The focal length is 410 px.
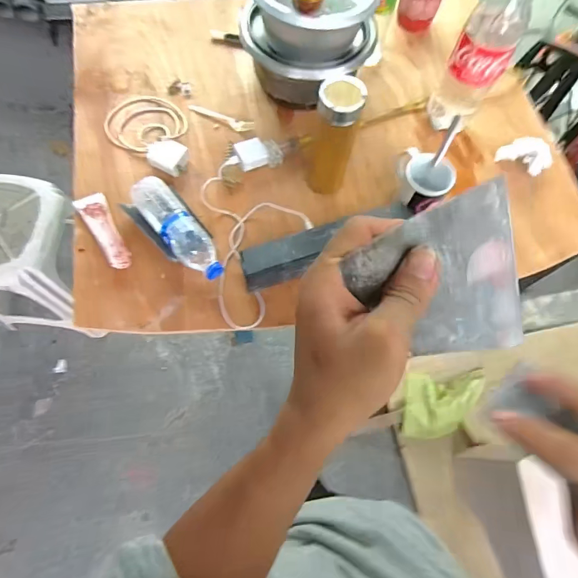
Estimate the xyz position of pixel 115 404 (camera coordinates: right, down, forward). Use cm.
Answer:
(-57.5, 38.2, 135.1)

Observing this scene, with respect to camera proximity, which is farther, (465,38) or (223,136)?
(223,136)

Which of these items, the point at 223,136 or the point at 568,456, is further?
the point at 223,136

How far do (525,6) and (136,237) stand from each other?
718 mm

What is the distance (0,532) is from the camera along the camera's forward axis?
4.138 ft

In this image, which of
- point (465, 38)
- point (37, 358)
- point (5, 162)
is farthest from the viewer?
point (5, 162)

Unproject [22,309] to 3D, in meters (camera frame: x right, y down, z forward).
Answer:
(-0.866, 0.066, 1.328)

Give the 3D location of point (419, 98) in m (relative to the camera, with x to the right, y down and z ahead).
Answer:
(0.278, -0.404, 0.867)

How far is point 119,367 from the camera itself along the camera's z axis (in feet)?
4.408

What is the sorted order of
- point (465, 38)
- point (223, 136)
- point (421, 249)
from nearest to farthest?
point (421, 249) → point (465, 38) → point (223, 136)

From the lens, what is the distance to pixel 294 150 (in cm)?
76.5

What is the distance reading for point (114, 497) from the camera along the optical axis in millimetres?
1313

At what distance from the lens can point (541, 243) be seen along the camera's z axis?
29.61 inches

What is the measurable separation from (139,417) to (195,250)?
891 mm

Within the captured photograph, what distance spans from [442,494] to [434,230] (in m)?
1.205

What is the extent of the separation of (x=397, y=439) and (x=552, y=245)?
775mm

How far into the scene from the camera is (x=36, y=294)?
1.091 meters

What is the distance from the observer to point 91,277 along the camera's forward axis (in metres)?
0.670

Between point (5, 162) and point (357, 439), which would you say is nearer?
point (357, 439)

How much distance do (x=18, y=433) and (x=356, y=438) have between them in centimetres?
109.4

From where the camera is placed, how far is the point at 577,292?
4.644ft

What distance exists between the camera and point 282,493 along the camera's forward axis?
25.9 cm

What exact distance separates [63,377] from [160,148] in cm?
92.2
